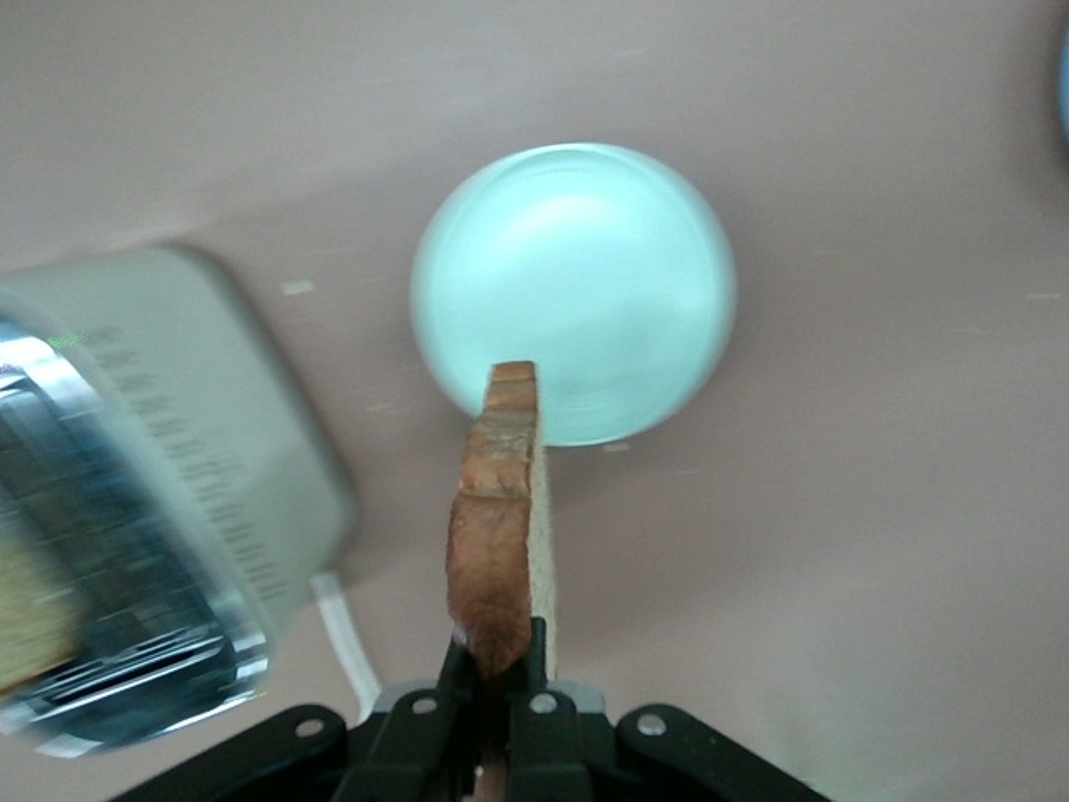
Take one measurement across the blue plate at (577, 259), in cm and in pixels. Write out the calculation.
Real size ≈ 21.6 cm
Edges: (425, 236), (723, 346)
Size in pixels = √((723 - 425)² + (346 - 236)²) = 318 px
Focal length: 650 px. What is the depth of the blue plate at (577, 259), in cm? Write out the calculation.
Distance from the camera = focal length × real size / size in pixels = 650 × 21.6 / 318 = 44.2 cm
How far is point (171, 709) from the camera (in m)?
0.352
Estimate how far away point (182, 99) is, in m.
0.408
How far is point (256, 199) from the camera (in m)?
0.428
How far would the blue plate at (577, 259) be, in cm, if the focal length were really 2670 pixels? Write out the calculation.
Distance from the camera = focal length × real size / size in pixels = 2670 × 21.6 / 318 = 181.4 cm
